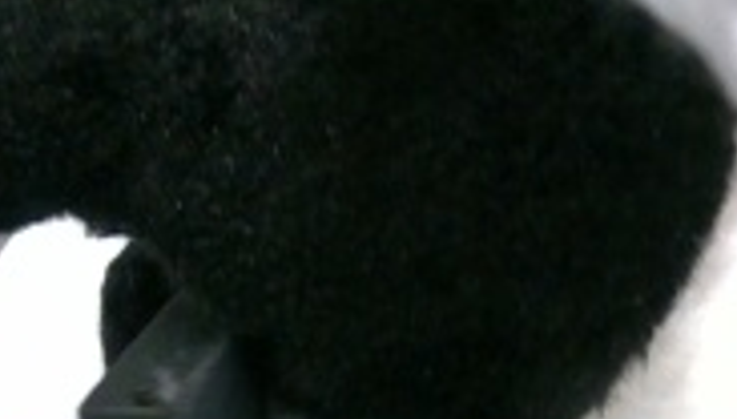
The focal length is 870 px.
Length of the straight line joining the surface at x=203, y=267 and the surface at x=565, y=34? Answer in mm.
43 mm.
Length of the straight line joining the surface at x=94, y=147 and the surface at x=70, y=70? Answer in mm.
8 mm.
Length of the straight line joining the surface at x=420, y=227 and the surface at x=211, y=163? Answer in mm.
22 mm.
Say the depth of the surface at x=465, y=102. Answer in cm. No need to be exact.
9 cm.
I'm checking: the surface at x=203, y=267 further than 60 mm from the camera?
Yes.
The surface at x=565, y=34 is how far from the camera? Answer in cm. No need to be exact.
8 cm.
